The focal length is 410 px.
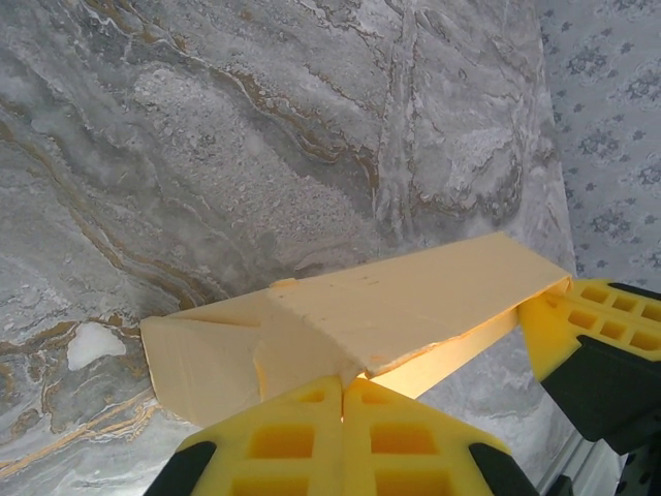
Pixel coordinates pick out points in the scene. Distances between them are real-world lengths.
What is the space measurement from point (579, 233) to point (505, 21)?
1.060 ft

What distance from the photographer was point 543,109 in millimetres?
522

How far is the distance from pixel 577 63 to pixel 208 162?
0.576 metres

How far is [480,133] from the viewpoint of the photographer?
404 mm

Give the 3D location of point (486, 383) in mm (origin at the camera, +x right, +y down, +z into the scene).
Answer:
(142, 126, 377)

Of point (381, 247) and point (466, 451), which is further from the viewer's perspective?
point (381, 247)

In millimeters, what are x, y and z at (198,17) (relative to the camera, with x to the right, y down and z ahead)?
(-71, -121, 209)

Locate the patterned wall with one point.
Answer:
(609, 103)

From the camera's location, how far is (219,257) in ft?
0.683

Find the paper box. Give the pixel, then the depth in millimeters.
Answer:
(413, 300), 119 millimeters

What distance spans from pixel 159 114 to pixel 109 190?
0.045 meters

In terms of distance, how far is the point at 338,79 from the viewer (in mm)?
275

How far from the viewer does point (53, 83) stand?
0.164 metres

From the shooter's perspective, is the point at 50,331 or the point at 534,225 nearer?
the point at 50,331

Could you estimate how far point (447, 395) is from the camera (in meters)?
0.333

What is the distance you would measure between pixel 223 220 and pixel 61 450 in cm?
11.9

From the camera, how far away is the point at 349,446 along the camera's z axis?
0.062 meters

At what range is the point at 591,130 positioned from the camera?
1.849ft

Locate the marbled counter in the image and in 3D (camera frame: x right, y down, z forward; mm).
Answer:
[258,124], at (-44, -70, 230)

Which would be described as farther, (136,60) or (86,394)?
(136,60)
